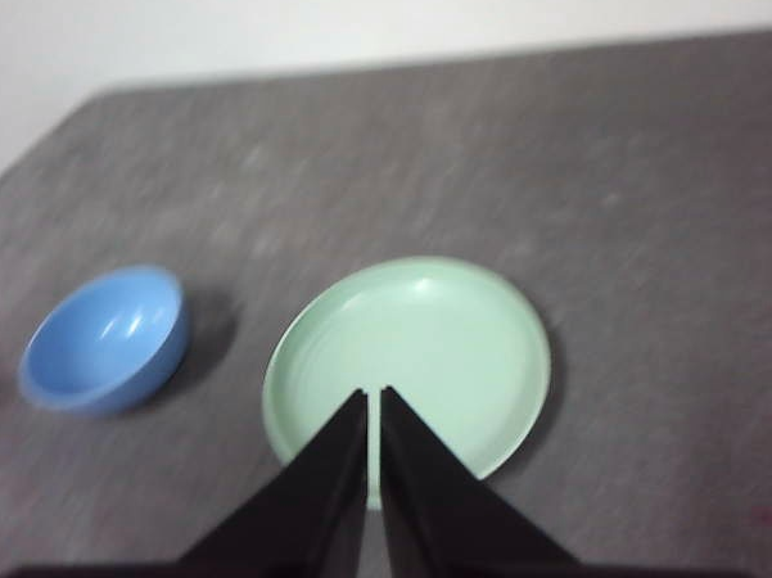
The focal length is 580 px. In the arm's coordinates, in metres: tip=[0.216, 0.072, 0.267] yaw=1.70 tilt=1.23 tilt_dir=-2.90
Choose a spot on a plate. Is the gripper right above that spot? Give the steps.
Plate: at (436, 328)
Spot straight below the gripper: below the picture
Offset right in the picture ≈ -0.021 m
Offset up in the picture ≈ 0.227 m
Picture right, in the arm's axes = (cos(yaw), sin(yaw)) = (cos(1.70), sin(1.70)) = (-0.129, 0.992)
Picture up, in the arm's axes = (-sin(yaw), cos(yaw)) = (-0.992, -0.129)
Move = offset right × picture right + offset up × picture up = -0.021 × (-0.129, 0.992) + 0.227 × (-0.992, -0.129) = (-0.222, -0.050) m
New position = tip + move = (0.216, 0.072) + (-0.222, -0.050) = (-0.006, 0.022) m
Distance to move = √((-0.222)² + (-0.050)²) = 0.228 m
Lined up (within 0.02 m)? 0.228 ≥ 0.02, so no
